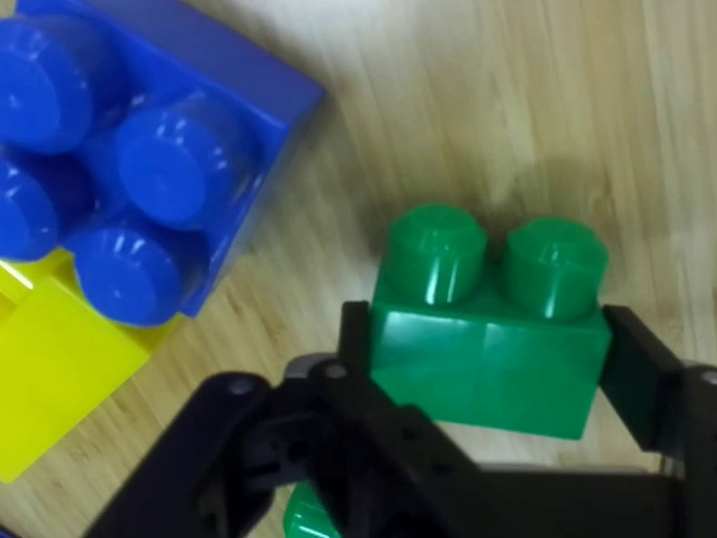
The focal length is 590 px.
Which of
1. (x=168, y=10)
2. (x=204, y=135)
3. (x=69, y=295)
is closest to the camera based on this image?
(x=204, y=135)

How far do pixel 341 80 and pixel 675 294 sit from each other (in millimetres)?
116

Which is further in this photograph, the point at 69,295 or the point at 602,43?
the point at 69,295

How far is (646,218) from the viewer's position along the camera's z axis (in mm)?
163

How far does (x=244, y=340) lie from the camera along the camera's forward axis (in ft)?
0.688

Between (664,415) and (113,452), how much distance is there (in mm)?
215

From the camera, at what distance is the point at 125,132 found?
118 mm

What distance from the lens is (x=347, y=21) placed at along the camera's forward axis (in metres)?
0.152

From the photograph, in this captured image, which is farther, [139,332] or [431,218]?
[139,332]

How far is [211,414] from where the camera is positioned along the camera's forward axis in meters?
0.106

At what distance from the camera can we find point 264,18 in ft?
0.510

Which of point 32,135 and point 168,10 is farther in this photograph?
point 168,10

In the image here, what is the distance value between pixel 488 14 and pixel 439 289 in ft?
0.228

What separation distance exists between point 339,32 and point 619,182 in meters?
0.086

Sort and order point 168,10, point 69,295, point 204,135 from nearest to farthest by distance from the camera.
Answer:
point 204,135 → point 168,10 → point 69,295

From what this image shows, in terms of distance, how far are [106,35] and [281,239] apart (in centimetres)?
7.9

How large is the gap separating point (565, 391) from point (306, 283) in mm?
86

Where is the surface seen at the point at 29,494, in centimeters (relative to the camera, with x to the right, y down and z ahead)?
(-14.9, 10.2, 27.7)

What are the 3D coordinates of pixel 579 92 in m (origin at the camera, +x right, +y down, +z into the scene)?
(0.057, -0.046, 0.150)

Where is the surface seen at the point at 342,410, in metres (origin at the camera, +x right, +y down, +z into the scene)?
(-0.003, 0.026, 0.107)

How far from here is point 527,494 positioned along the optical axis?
0.285 ft

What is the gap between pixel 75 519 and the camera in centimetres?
28.1

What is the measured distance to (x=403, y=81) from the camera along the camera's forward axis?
0.157 meters
